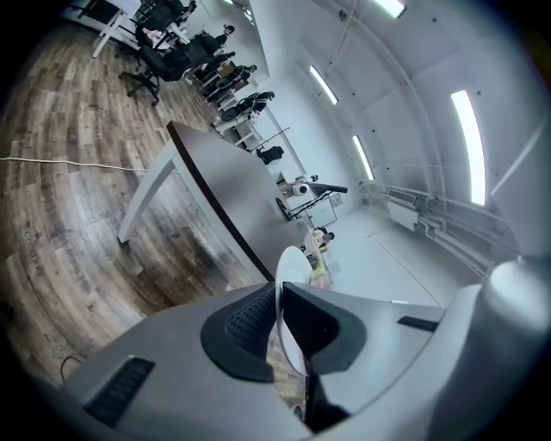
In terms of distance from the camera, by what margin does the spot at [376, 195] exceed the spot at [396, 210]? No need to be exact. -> Approx. 3 ft.
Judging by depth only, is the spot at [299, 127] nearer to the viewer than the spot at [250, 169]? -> No.
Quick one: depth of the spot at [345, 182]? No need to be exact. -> Approx. 14 ft.
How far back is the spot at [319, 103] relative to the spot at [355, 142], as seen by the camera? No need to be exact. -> Approx. 3 ft.
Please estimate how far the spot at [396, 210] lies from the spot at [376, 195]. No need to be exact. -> Approx. 4 ft.
